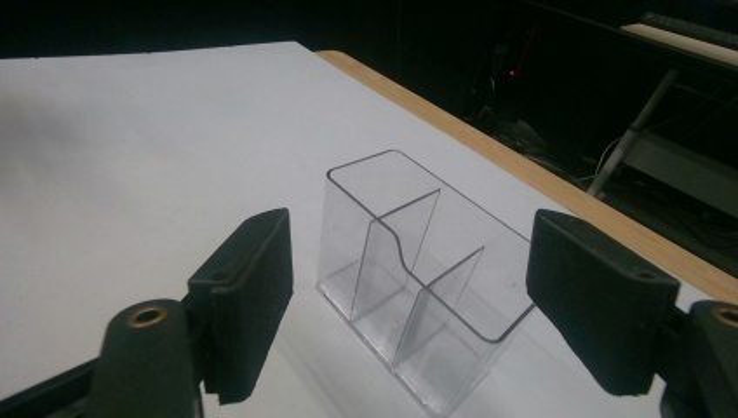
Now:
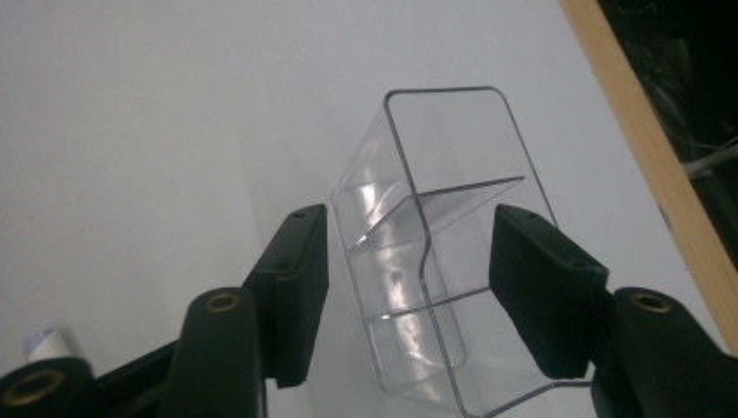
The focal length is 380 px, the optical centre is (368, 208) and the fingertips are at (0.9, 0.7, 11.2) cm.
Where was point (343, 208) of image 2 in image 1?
[332, 291]
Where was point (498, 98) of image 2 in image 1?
[401, 155]
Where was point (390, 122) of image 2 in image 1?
[338, 186]
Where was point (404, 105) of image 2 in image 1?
[343, 176]
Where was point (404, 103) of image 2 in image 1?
[342, 175]
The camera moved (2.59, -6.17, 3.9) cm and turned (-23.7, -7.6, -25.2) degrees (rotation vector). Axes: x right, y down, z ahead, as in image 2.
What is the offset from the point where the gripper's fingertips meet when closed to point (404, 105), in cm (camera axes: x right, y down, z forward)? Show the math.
In image 1: (343, 176)
Lens distortion: small
With the camera's turn undone = (343, 176) rotated by (23.7, 7.6, 25.2) degrees = (449, 9)
Parallax in y = 9 - 105 = -96 px
Pixels from centre = 9 - 208 = -199 px
Depth = (focal length * move down - pixels from centre * move ahead) / parallax = (380 * (-6.17) - (-199) * 3.9) / (-96) = (-2344.6 - (-776.1)) / (-96) = -1568.5 / (-96) = 16.3 cm
Right of the camera = (x - centre x) * depth / focal length = (404 - 368) * 16.3 / 380 = 1.5 cm
Down from the camera = (y - centre y) * depth / focal length = (105 - 208) * 16.3 / 380 = -4.4 cm
Offset = (right, down, depth) - fingertips = (1.5, -4.4, 16.3) - (0.9, 0.7, 11.2) = (0.6, -5.1, 5.1) cm
Between the fingers? no
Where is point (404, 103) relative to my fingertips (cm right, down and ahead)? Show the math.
In image 1: (342, 175)
Lens distortion: small
With the camera's turn undone = (342, 175) rotated by (23.7, 7.6, 25.2) degrees = (448, 8)
Parallax in y = 8 - 103 = -95 px
Pixels from centre = 8 - 208 = -200 px
Depth = (focal length * move down - pixels from centre * move ahead) / parallax = (380 * (-6.17) - (-200) * 3.9) / (-95) = (-2344.6 - (-780)) / (-95) = -1564.6 / (-95) = 16.5 cm
Right of the camera = (x - centre x) * depth / focal length = (404 - 368) * 16.5 / 380 = 1.6 cm
Down from the camera = (y - centre y) * depth / focal length = (103 - 208) * 16.5 / 380 = -4.6 cm
Offset = (right, down, depth) - fingertips = (1.6, -4.6, 16.5) - (0.9, 0.7, 11.2) = (0.7, -5.3, 5.3) cm
Between the fingers? no
